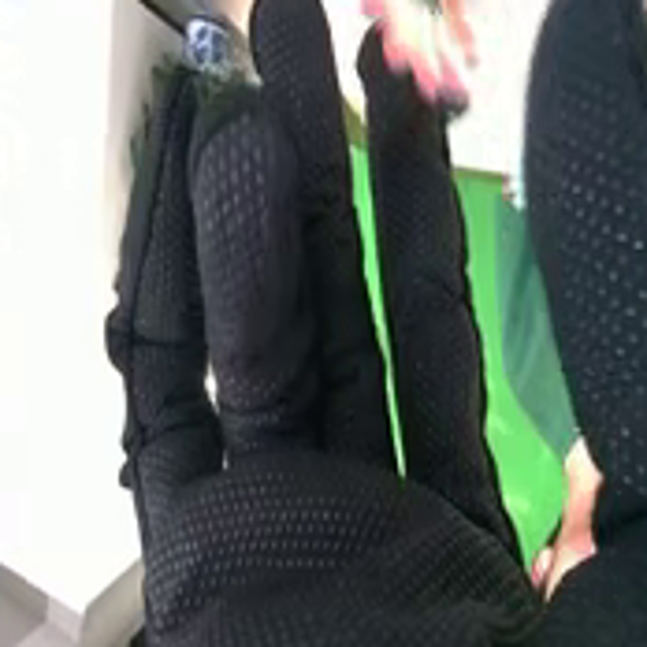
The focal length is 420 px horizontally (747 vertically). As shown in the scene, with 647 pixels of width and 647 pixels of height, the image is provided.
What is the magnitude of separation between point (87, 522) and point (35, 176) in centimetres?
106.6

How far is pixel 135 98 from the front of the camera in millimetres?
2228

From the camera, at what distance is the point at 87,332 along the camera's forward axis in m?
2.187

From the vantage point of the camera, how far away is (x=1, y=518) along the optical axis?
2.350 meters

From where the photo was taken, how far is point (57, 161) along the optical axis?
85.16 inches

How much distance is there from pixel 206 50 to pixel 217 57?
0.067m

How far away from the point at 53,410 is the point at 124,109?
979mm

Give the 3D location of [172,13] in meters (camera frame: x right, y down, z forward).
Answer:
(-0.809, -0.940, 2.239)

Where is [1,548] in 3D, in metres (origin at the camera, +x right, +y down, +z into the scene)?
(-1.799, 0.708, 2.361)

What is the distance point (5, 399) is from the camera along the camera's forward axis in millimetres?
2308

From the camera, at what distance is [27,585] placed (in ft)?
7.888

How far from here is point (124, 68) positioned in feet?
7.031

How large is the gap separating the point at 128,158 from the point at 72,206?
307 mm

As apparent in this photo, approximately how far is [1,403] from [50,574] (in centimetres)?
59.3

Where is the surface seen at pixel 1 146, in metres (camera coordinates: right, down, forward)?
(-1.717, -0.531, 2.230)

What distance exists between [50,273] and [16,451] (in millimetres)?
603

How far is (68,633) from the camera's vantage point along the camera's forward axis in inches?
94.93

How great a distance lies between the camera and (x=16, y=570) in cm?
235.9
